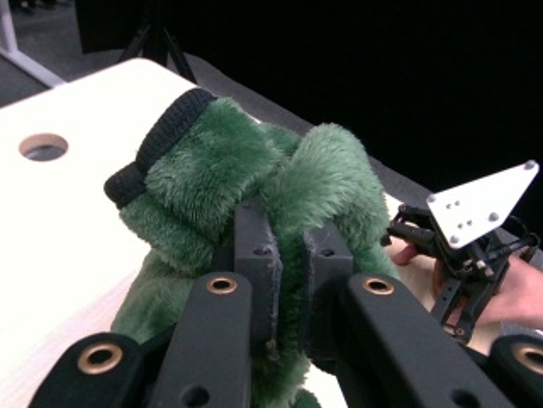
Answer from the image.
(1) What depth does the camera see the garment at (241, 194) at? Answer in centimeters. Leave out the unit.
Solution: 11.4
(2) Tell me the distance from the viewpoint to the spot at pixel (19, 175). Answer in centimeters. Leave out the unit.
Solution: 35.4
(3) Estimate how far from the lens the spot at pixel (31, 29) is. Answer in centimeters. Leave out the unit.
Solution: 171.4
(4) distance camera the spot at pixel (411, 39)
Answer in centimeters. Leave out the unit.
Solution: 79.8
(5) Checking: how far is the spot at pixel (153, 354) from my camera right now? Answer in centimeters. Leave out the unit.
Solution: 6.3
